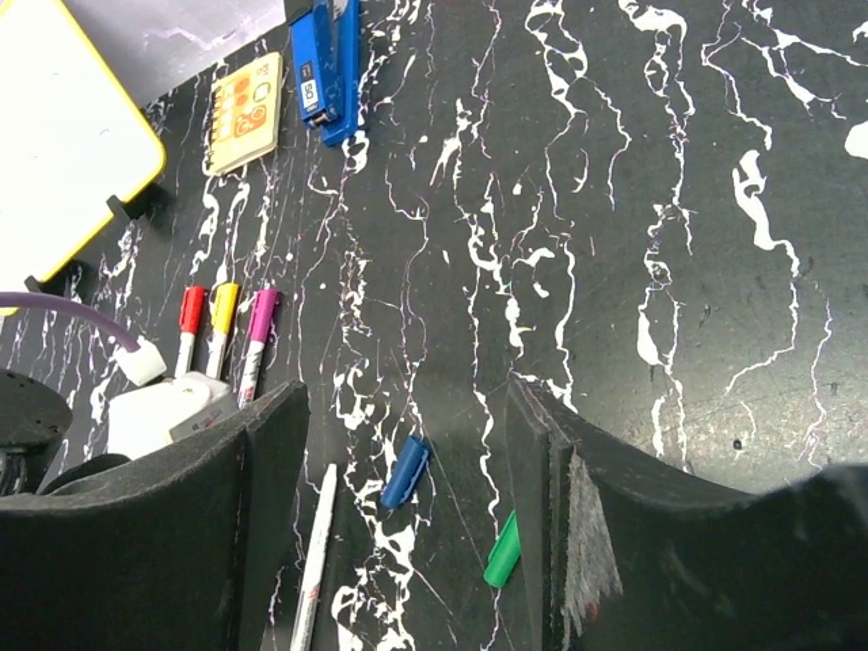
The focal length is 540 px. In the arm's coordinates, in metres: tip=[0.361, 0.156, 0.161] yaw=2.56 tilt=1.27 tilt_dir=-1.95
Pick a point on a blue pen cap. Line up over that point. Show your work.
Blue pen cap: pixel (411, 464)
Spot straight below the gripper: (572, 444)
Offset right in the image ≈ -0.089 m
Offset up in the image ≈ -0.006 m
Image right, in the arm's axes = (cos(yaw), sin(yaw)) = (cos(2.56), sin(2.56)) = (-0.836, 0.549)
Image up, in the arm's axes = (-sin(yaw), cos(yaw)) = (-0.549, -0.836)
Move = offset right · image right + offset up · image up = -0.089 · (-0.836, 0.549) + (-0.006) · (-0.549, -0.836) = (0.078, -0.044) m
Goal = tip + move = (0.361, 0.156) + (0.078, -0.044) = (0.439, 0.112) m
Length of the move = √(0.078² + (-0.044)²) = 0.090 m
Already lined up (within 0.02 m)? 0.090 ≥ 0.02, so no
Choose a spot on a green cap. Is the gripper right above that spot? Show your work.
Green cap: pixel (505, 555)
Spot straight below the gripper: (572, 444)
Offset right in the image ≈ -0.035 m
Offset up in the image ≈ -0.052 m
Image right, in the arm's axes = (cos(yaw), sin(yaw)) = (cos(2.56), sin(2.56)) = (-0.836, 0.549)
Image up, in the arm's axes = (-sin(yaw), cos(yaw)) = (-0.549, -0.836)
Move = offset right · image right + offset up · image up = -0.035 · (-0.836, 0.549) + (-0.052) · (-0.549, -0.836) = (0.058, 0.024) m
Goal = tip + move = (0.361, 0.156) + (0.058, 0.024) = (0.419, 0.180) m
Length of the move = √(0.058² + 0.024²) = 0.063 m
Lined up (within 0.02 m)? 0.063 ≥ 0.02, so no
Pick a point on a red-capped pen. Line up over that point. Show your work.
Red-capped pen: pixel (194, 294)
Spot straight below the gripper: (572, 444)
Offset right in the image ≈ -0.306 m
Offset up in the image ≈ 0.145 m
Image right, in the arm's axes = (cos(yaw), sin(yaw)) = (cos(2.56), sin(2.56)) = (-0.836, 0.549)
Image up, in the arm's axes = (-sin(yaw), cos(yaw)) = (-0.549, -0.836)
Move = offset right · image right + offset up · image up = -0.306 · (-0.836, 0.549) + 0.145 · (-0.549, -0.836) = (0.176, -0.289) m
Goal = tip + move = (0.361, 0.156) + (0.176, -0.289) = (0.537, -0.133) m
Length of the move = √(0.176² + (-0.289)²) = 0.338 m
Already lined up (within 0.02 m)? 0.338 ≥ 0.02, so no
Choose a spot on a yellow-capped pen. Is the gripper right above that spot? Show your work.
Yellow-capped pen: pixel (227, 292)
Spot straight below the gripper: (572, 444)
Offset right in the image ≈ -0.265 m
Offset up in the image ≈ 0.138 m
Image right, in the arm's axes = (cos(yaw), sin(yaw)) = (cos(2.56), sin(2.56)) = (-0.836, 0.549)
Image up, in the arm's axes = (-sin(yaw), cos(yaw)) = (-0.549, -0.836)
Move = offset right · image right + offset up · image up = -0.265 · (-0.836, 0.549) + 0.138 · (-0.549, -0.836) = (0.146, -0.261) m
Goal = tip + move = (0.361, 0.156) + (0.146, -0.261) = (0.507, -0.105) m
Length of the move = √(0.146² + (-0.261)²) = 0.299 m
Lined up (within 0.02 m)? 0.299 ≥ 0.02, so no
